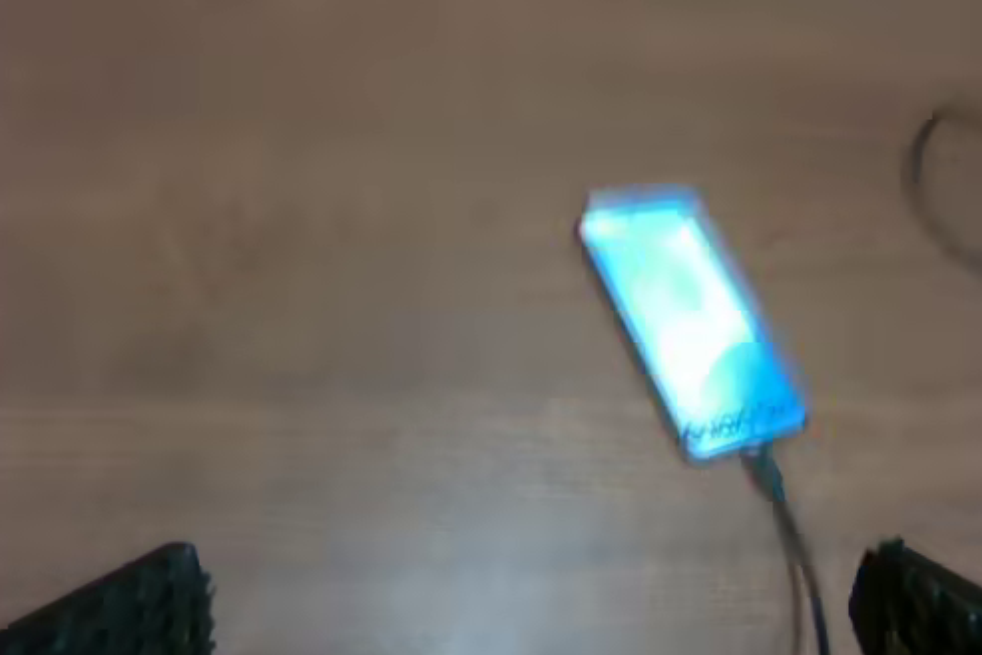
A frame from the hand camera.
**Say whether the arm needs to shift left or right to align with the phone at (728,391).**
right

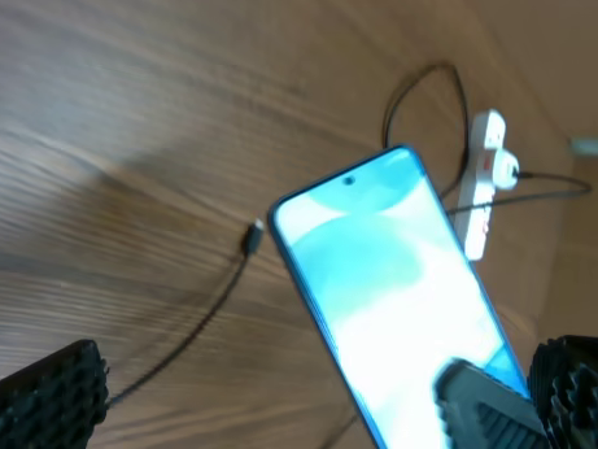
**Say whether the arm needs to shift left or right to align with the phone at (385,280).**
right

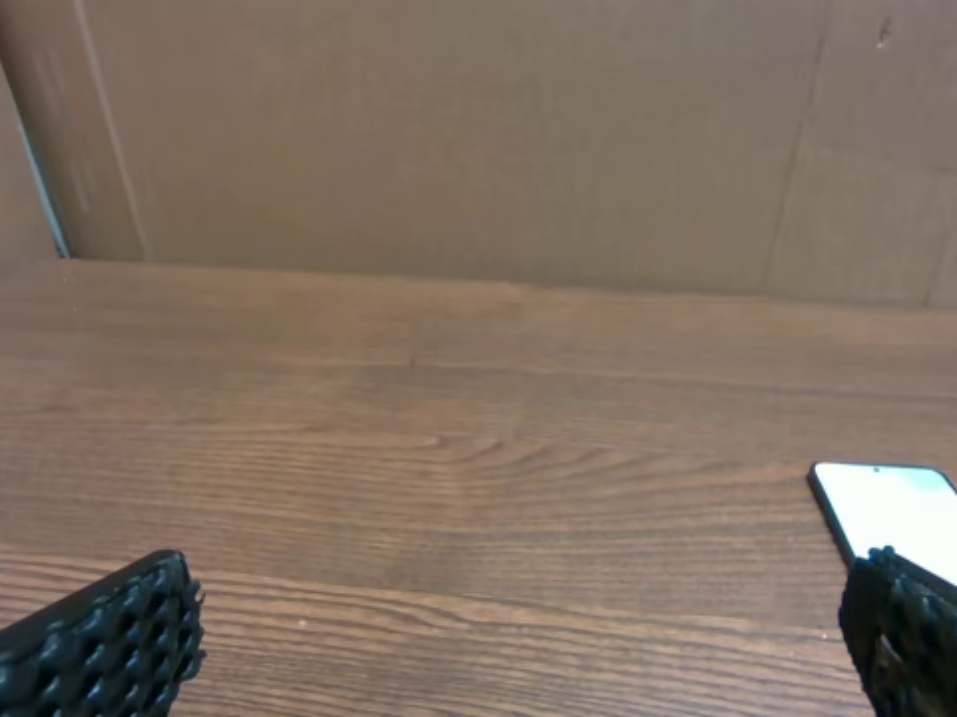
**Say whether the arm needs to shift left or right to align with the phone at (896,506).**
right

